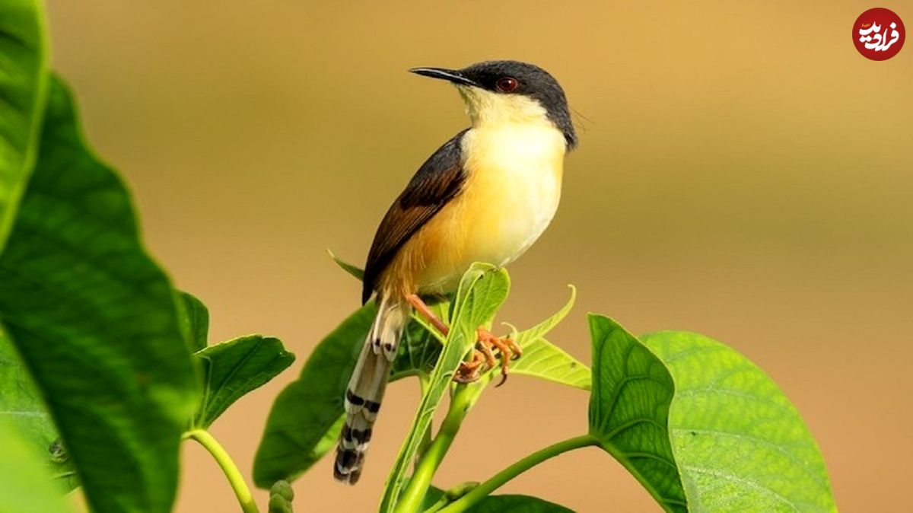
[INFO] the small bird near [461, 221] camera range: 44 centimetres
